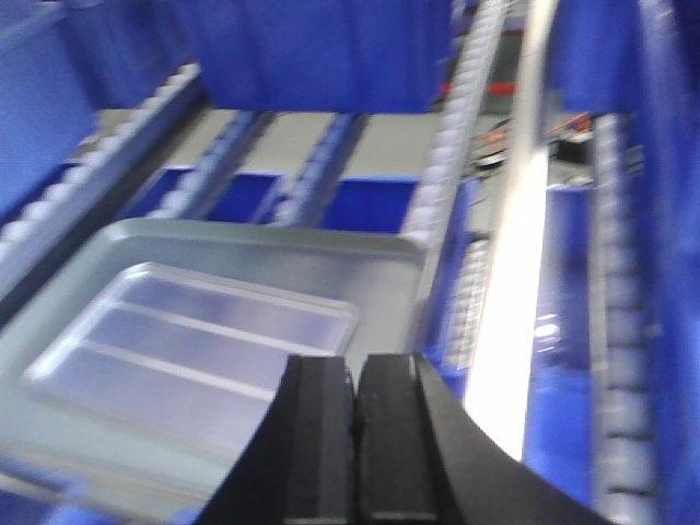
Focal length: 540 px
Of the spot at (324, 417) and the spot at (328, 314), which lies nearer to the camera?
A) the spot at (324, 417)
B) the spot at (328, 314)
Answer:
A
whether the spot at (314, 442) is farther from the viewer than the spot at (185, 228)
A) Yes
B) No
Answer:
B
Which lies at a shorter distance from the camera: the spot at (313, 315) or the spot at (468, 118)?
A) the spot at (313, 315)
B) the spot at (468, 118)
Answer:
A
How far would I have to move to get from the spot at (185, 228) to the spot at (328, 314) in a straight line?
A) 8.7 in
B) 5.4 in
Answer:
A
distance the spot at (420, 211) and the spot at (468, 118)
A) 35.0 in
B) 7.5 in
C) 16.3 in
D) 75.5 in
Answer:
B
